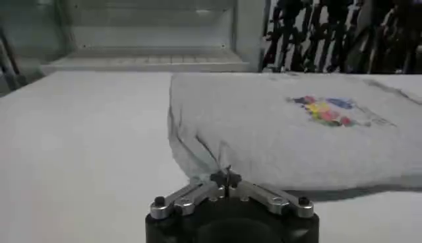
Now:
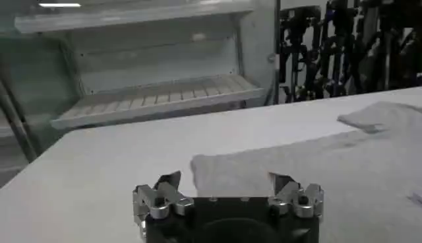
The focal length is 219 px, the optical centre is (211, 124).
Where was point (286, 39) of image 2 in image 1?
[280, 19]
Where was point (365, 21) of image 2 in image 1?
[359, 13]
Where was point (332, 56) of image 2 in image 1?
[321, 43]
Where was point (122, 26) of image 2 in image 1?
out of view
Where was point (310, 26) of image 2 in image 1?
[304, 8]
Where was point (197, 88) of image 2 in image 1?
[187, 55]
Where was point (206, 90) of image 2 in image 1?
[196, 58]
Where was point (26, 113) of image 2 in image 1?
[15, 56]
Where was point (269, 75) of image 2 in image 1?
[256, 50]
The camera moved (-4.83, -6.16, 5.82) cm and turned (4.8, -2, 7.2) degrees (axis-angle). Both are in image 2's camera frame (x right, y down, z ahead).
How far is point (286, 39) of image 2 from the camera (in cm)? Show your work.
In image 1: (280, 19)
Lens distortion: small
Without the rotation = (280, 19) rotated by (-4.8, 2, -7.2) degrees = (273, 32)
Shift in x = 273 - 286 = -13 px
Pixels from centre = 273 - 211 = 62 px
Depth = (focal length * move right - pixels from centre * move ahead) / shift = (219 * (-4.83) - 62 * 5.82) / (-13) = (-1057.77 - 360.84) / (-13) = -1418.61 / (-13) = 109.1 cm
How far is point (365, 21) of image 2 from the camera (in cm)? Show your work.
In image 1: (359, 13)
Lens distortion: small
Without the rotation = (359, 13) rotated by (-4.8, 2, -7.2) degrees = (350, 15)
Shift in x = 350 - 365 = -15 px
Pixels from centre = 350 - 211 = 139 px
Depth = (focal length * move right - pixels from centre * move ahead) / shift = (219 * (-4.83) - 139 * 5.82) / (-15) = (-1057.77 - 808.98) / (-15) = -1866.75 / (-15) = 124.5 cm
